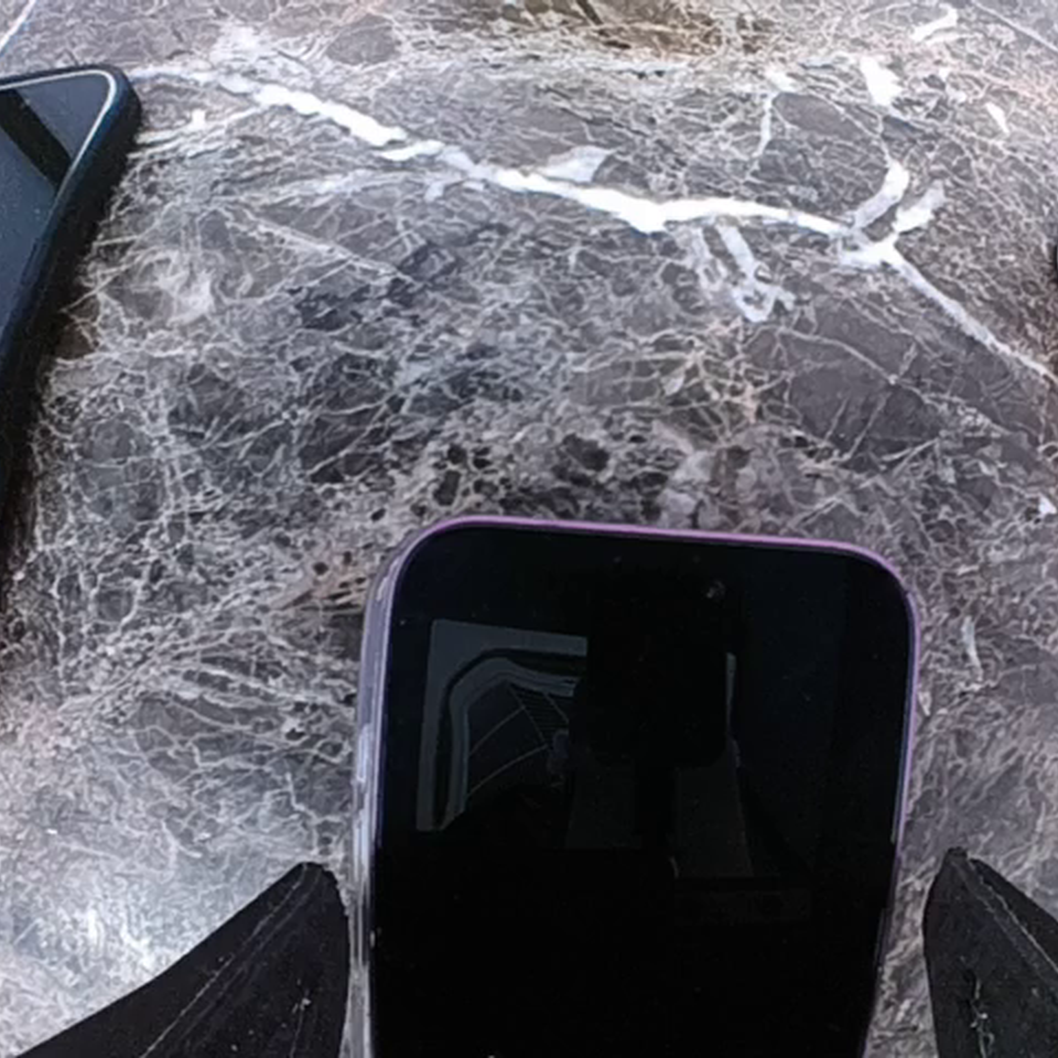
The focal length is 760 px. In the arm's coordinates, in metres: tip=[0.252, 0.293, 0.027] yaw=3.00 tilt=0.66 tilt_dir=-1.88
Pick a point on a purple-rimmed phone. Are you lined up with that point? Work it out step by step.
Purple-rimmed phone: at (635, 750)
Going straight down, the gripper lands at: (638, 915)
Offset right in the image ≈ 0.000 m
Offset up in the image ≈ 0.023 m
Image right, in the arm's axes = (cos(yaw), sin(yaw)) = (cos(3.00), sin(3.00)) = (-0.990, 0.141)
Image up, in the arm's axes = (-sin(yaw), cos(yaw)) = (-0.141, -0.990)
Move = offset right × image right + offset up × image up = 0.000 × (-0.990, 0.141) + 0.023 × (-0.141, -0.990) = (-0.003, -0.023) m
Target = tip + move = (0.252, 0.293) + (-0.003, -0.023) = (0.249, 0.270) m
Length of the move = √((-0.003)² + (-0.023)²) = 0.023 m
Lined up (within 0.02 m)? 0.023 ≥ 0.02, so no
